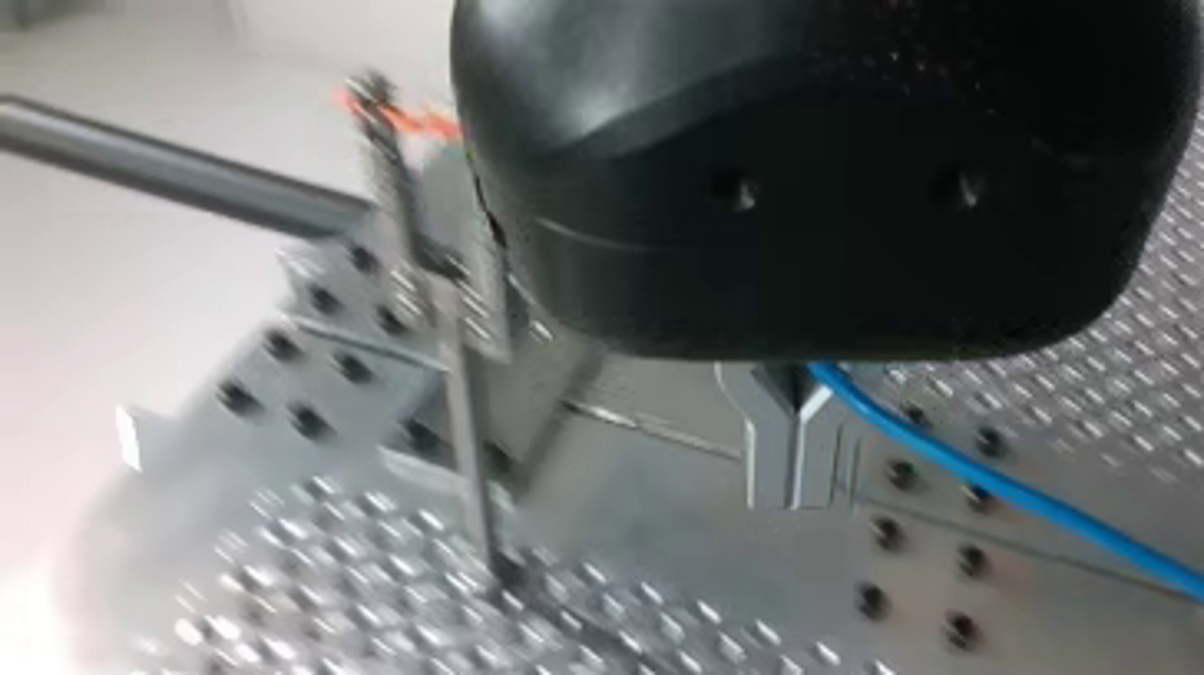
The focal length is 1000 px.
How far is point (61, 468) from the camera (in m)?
1.188
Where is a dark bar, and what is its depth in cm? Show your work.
Position in the image: (124, 157)
Edge pixels: (171, 200), (186, 150)
Apparent size = sqrt((186 - 171)^2 + (200 - 150)^2) = 52 px
Actual size: about 2.7 cm
Distance from the camera = focal length * actual size / apparent size = 1000 * 2.7 / 52 = 51.9 cm
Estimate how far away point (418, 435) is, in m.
0.366
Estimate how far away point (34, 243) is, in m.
1.434
